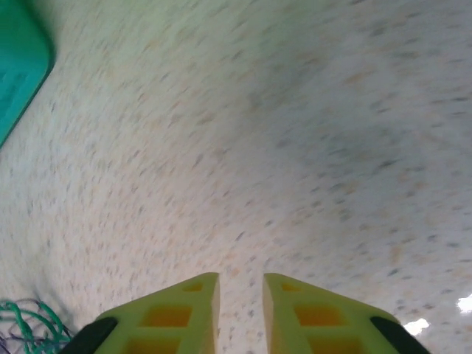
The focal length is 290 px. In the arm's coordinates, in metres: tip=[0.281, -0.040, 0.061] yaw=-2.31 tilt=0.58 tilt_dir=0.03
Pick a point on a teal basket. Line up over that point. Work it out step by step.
Teal basket: pixel (26, 55)
Where the gripper would land: (285, 245)
Offset right in the picture ≈ -0.151 m
Offset up in the picture ≈ 0.107 m
Picture right, in the arm's axes = (cos(yaw), sin(yaw)) = (cos(-2.31), sin(-2.31)) = (-0.674, -0.739)
Picture up, in the arm's axes = (-sin(yaw), cos(yaw)) = (0.739, -0.674)
Move = offset right × picture right + offset up × picture up = -0.151 × (-0.674, -0.739) + 0.107 × (0.739, -0.674) = (0.181, 0.039) m
New position = tip + move = (0.281, -0.040) + (0.181, 0.039) = (0.462, -0.001) m
Length of the move = √(0.181² + 0.039²) = 0.185 m
Lined up to begin with (within 0.02 m)? 0.185 ≥ 0.02, so no
